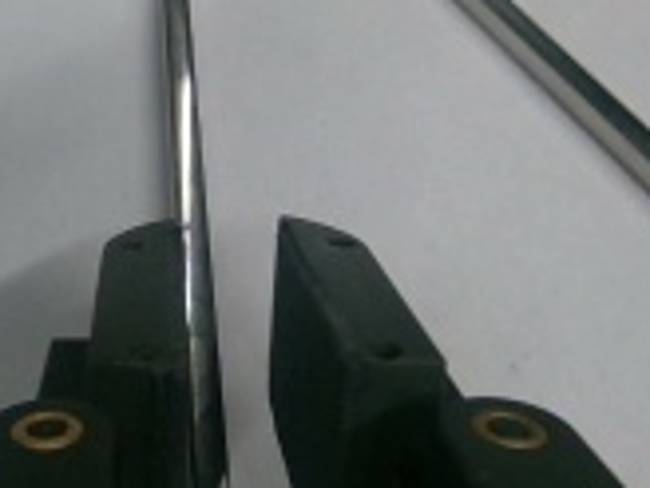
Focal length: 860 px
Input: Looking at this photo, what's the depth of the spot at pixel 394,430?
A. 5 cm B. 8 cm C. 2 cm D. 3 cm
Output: B. 8 cm
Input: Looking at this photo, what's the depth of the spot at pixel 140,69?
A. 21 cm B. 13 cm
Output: B. 13 cm
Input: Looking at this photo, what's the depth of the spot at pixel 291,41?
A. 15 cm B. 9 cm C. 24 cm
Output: A. 15 cm
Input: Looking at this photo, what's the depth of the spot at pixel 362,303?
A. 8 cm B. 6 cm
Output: A. 8 cm
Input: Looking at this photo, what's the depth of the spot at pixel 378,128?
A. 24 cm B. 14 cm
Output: B. 14 cm
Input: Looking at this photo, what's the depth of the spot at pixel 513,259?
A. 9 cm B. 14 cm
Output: B. 14 cm
